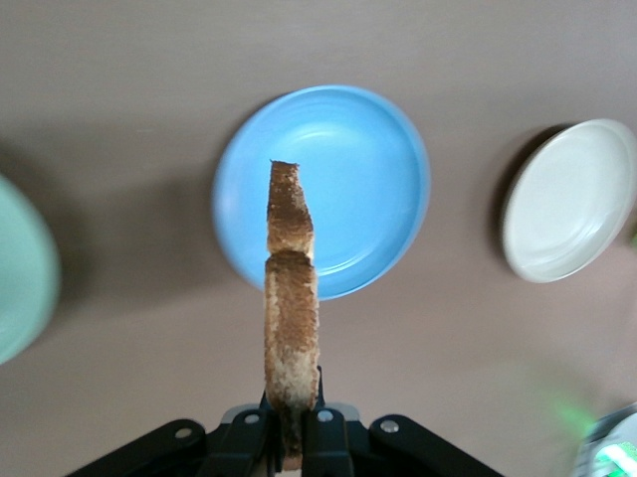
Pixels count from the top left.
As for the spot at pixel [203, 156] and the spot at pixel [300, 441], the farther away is the spot at pixel [203, 156].
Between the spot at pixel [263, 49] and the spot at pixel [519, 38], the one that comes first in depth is the spot at pixel [263, 49].
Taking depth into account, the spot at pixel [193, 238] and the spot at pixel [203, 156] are 74 mm apart.
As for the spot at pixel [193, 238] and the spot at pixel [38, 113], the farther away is the spot at pixel [193, 238].
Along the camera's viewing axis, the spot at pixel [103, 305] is 337 mm out.
